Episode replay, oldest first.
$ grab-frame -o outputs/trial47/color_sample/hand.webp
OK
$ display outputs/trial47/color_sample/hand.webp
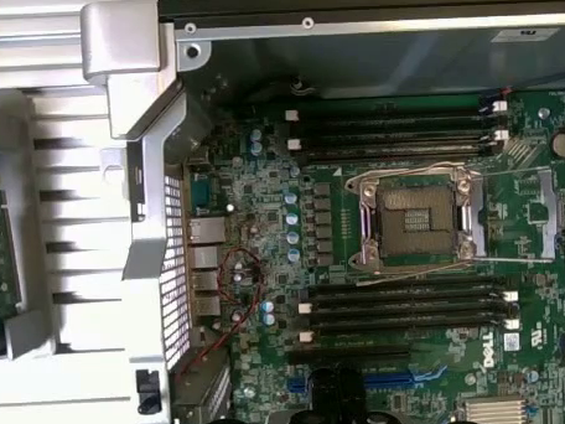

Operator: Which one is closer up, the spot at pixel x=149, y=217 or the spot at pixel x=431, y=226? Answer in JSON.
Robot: {"value": "spot at pixel x=149, y=217"}
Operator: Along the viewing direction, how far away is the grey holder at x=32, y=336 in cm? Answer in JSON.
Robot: {"value_cm": 35.8}
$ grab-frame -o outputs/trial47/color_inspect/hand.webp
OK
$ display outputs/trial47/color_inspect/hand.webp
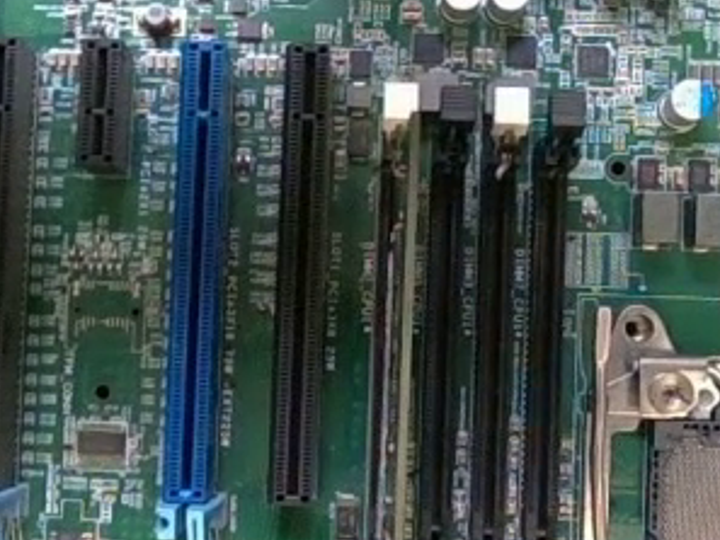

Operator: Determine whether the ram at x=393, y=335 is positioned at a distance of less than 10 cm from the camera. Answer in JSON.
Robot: {"value": false}
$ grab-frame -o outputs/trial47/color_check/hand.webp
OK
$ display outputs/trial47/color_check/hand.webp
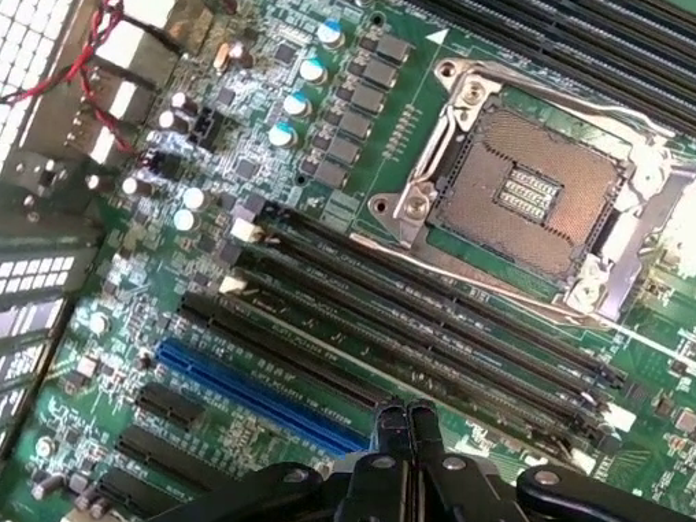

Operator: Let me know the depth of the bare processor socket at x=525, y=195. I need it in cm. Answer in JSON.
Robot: {"value_cm": 19.8}
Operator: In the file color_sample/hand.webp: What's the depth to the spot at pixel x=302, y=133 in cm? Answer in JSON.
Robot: {"value_cm": 35.1}
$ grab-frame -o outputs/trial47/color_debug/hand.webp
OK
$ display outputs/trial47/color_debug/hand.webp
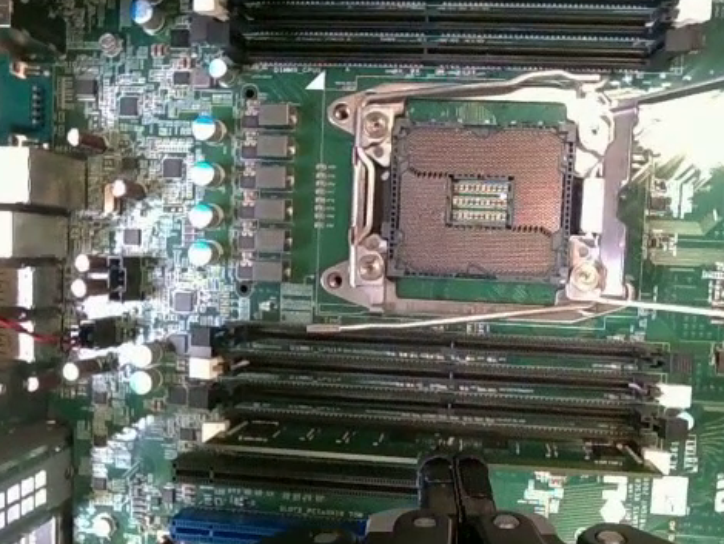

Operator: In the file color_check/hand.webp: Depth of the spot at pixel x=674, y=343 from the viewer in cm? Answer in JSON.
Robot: {"value_cm": 19.4}
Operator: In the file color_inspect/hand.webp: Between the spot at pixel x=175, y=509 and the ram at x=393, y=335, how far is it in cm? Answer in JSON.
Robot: {"value_cm": 5.4}
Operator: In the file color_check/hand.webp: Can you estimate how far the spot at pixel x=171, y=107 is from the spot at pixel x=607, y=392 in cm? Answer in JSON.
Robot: {"value_cm": 19.5}
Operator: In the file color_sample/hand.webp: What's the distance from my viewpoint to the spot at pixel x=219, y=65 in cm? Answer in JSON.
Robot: {"value_cm": 25.0}
